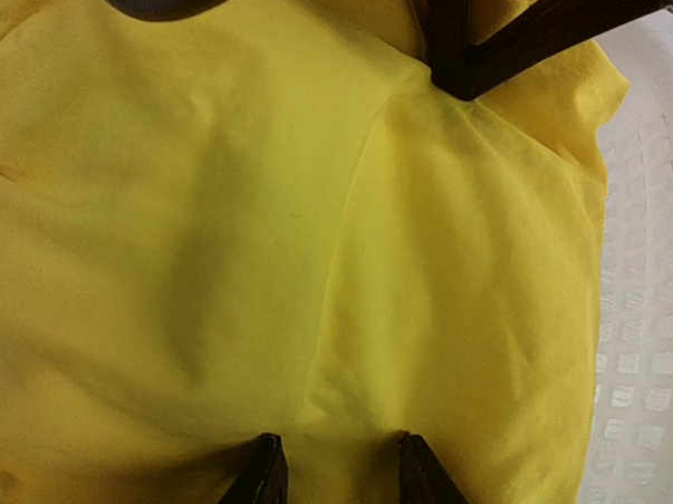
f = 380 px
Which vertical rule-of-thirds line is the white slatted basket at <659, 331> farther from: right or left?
left
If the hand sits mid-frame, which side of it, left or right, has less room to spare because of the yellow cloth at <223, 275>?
left
